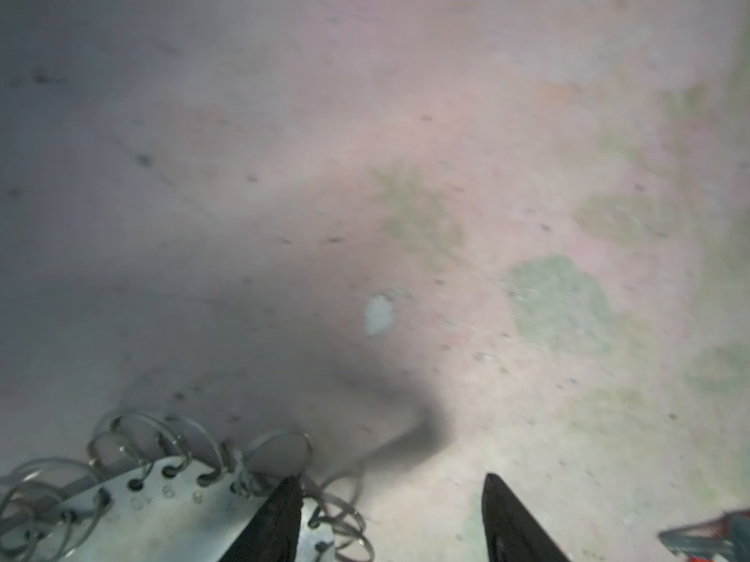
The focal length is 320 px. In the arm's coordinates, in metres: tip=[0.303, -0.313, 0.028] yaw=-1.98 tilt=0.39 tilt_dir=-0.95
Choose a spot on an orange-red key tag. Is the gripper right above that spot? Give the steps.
Orange-red key tag: pixel (749, 531)
Going straight down, the gripper lands at: (384, 459)
Gap right in the picture: about 0.167 m
Gap up in the picture: about -0.053 m
Picture right, in the arm's axes = (cos(yaw), sin(yaw)) = (cos(-1.98), sin(-1.98)) = (-0.398, -0.917)
Picture up, in the arm's axes = (-sin(yaw), cos(yaw)) = (0.917, -0.398)
Move = gap right * picture right + gap up * picture up = 0.167 * (-0.398, -0.917) + (-0.053) * (0.917, -0.398) = (-0.115, -0.132) m
New position = tip + move = (0.303, -0.313) + (-0.115, -0.132) = (0.188, -0.445) m
Length of the move = sqrt((-0.115)^2 + (-0.132)^2) = 0.175 m
Lined up (within 0.02 m)? 0.175 >= 0.02, so no
